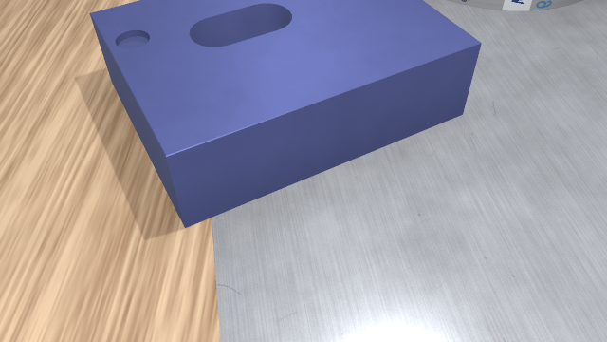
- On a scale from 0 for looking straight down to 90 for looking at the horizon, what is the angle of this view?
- Roughly 44 deg.
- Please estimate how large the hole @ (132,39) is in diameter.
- Roughly 2.3 centimetres.
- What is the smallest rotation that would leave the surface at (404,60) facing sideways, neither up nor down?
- Roughly 90 deg.
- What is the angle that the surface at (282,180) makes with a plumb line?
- Roughly 0 deg.
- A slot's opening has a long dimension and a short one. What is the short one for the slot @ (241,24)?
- Roughly 3.8 centimetres.
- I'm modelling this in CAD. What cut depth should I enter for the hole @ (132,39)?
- Roughly 0.5 centimetres.
